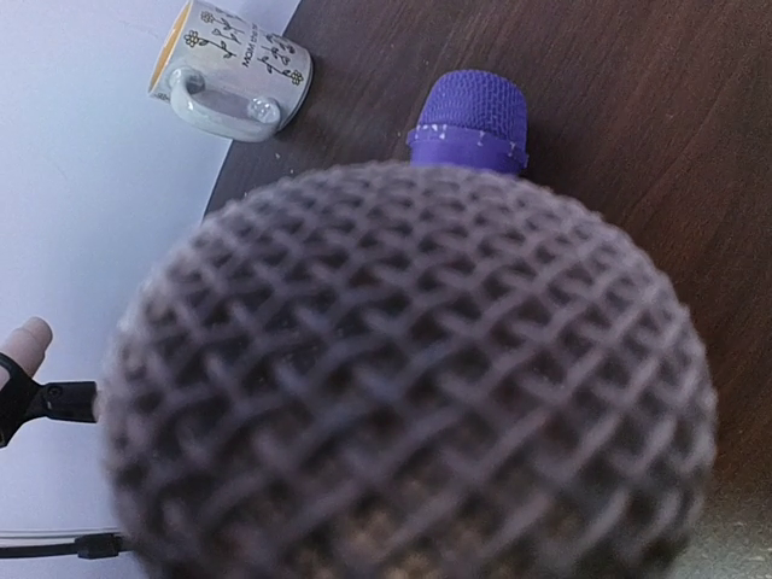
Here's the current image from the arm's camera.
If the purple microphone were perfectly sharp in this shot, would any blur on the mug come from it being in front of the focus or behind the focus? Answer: Behind the focus.
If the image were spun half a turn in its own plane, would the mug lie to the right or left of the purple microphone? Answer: Right.
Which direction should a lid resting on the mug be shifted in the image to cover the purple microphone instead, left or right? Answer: Right.
